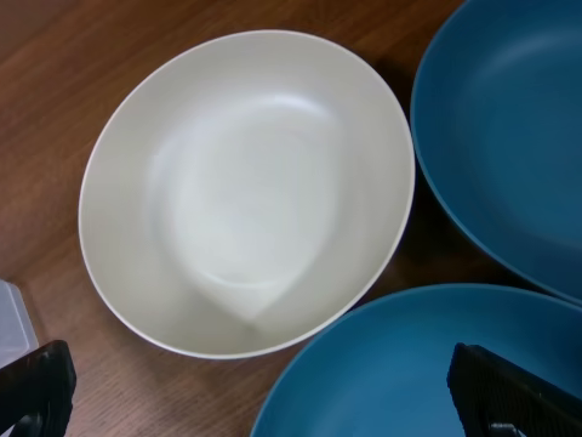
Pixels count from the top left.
**Depth to the spot at x=93, y=317, please.**
26.8 cm

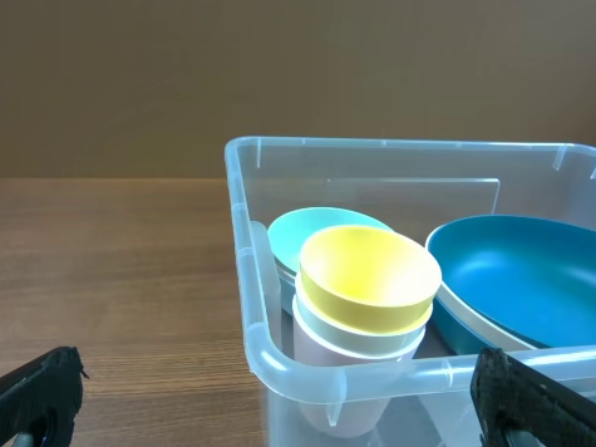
**Depth to the spot at x=20, y=206, please.**
48.7 cm

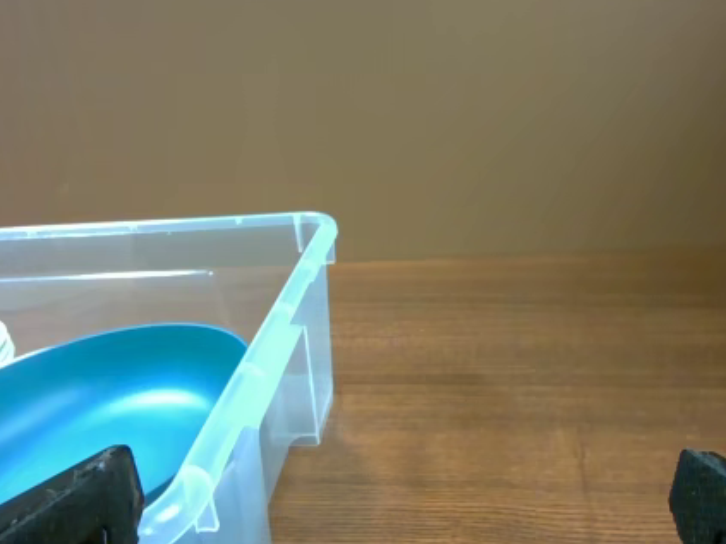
**Depth to the spot at x=145, y=471, please.**
34.7 cm

